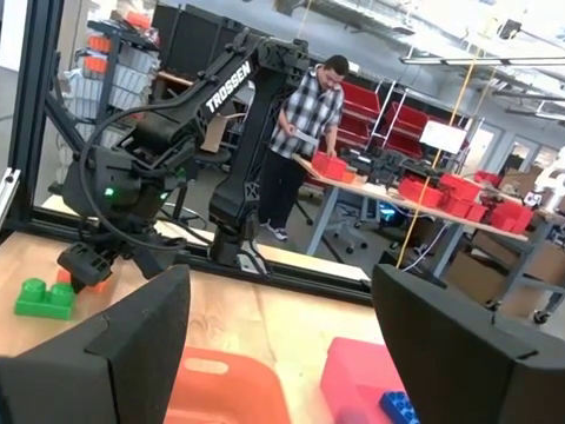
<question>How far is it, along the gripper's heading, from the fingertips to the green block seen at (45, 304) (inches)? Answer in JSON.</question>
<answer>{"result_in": 11.7}</answer>
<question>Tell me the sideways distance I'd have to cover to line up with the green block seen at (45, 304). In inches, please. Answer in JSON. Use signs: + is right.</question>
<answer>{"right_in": -10.0}</answer>
